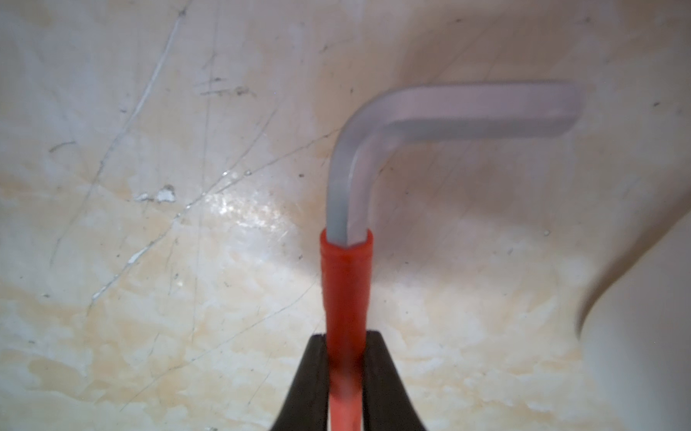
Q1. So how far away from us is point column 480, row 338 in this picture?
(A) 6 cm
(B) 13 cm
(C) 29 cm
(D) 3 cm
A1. B

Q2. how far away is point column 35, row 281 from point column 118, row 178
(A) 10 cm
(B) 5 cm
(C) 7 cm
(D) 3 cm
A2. C

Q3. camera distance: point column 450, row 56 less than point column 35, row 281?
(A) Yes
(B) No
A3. A

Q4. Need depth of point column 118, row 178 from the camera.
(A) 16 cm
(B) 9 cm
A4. B

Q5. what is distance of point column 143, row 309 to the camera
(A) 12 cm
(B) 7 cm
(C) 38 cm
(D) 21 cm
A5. A

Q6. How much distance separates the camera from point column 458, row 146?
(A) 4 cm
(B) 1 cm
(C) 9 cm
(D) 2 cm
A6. C

